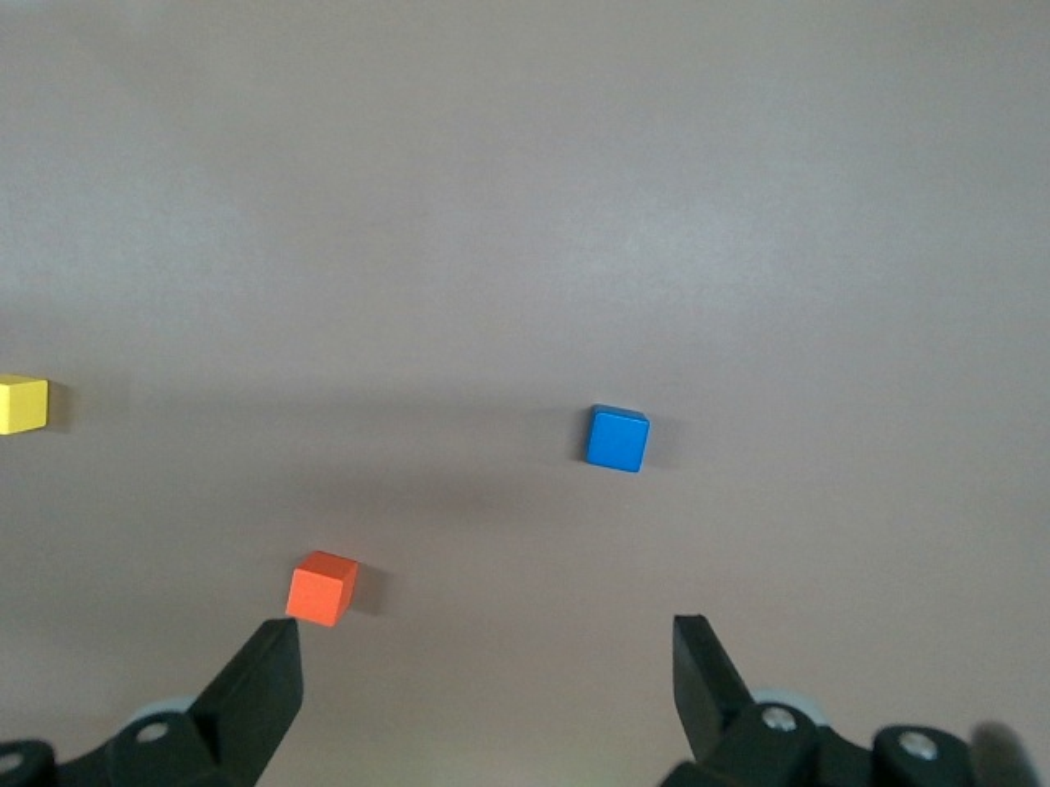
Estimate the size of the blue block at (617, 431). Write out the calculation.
True size: about 5.4 cm
Edges: (611, 468), (622, 410)
Size in the image = sqrt((622 - 611)^2 + (468 - 410)^2) = 59 px
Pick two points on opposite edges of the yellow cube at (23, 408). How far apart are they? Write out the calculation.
True size: about 5.3 cm
Edges: (23, 377), (23, 430)
Size in the image = 430 - 377 = 53 px
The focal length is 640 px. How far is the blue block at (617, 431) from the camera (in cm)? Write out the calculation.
Distance from the camera = focal length * true size / size in the image = 640 * 5.4 / 59 = 58.6 cm
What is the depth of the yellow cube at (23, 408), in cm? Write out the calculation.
Distance from the camera = focal length * true size / size in the image = 640 * 5.3 / 53 = 64.0 cm
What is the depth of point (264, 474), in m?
0.65
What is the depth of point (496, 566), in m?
0.65
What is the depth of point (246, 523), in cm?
66.1
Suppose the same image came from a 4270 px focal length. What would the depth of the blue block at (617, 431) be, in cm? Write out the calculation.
Distance from the camera = focal length * true size / size in the image = 4270 * 5.4 / 59 = 390.8 cm
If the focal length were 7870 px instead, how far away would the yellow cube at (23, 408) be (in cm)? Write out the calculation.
Distance from the camera = focal length * true size / size in the image = 7870 * 5.3 / 53 = 787.0 cm
